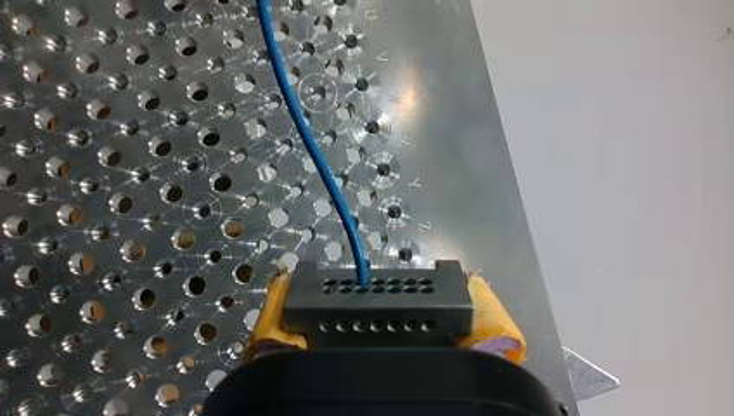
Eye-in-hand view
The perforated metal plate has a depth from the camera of 0.218 m.
